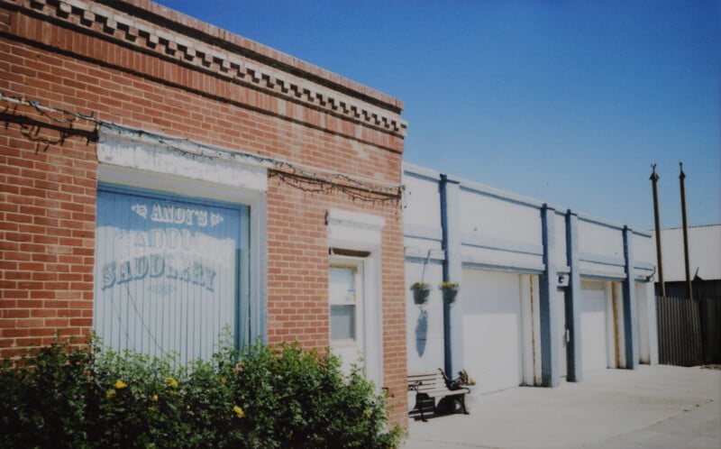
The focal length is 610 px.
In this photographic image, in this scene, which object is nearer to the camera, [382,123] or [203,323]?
[203,323]

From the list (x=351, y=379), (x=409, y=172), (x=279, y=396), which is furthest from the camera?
(x=409, y=172)

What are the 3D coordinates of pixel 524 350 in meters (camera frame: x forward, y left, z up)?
(14.45, -3.89, -2.99)

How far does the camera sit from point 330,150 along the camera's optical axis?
7.49m

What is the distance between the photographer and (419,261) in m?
11.0

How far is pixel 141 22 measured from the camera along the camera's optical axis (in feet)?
18.5

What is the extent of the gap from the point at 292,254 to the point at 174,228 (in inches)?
54.4

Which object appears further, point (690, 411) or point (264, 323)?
point (690, 411)

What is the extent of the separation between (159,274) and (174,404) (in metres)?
1.41

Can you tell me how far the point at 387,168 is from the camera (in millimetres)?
8289

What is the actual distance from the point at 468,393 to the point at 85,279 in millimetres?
7670

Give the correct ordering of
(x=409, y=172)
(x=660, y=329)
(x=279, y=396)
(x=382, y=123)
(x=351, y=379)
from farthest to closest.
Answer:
(x=660, y=329)
(x=409, y=172)
(x=382, y=123)
(x=351, y=379)
(x=279, y=396)

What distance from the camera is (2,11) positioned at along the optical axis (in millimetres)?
4738

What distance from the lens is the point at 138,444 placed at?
15.0 ft

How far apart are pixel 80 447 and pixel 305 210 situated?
3.55 m

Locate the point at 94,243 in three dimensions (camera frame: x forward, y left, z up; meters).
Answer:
(5.13, 2.25, -0.16)

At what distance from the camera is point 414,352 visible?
1068 centimetres

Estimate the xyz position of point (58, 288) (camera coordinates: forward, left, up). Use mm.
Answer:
(4859, 2417, -515)

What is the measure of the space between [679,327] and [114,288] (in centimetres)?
2030

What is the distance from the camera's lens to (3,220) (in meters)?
4.61

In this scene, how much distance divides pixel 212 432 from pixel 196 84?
3.31m

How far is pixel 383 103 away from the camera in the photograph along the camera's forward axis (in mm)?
8234

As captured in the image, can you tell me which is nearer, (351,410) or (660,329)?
(351,410)
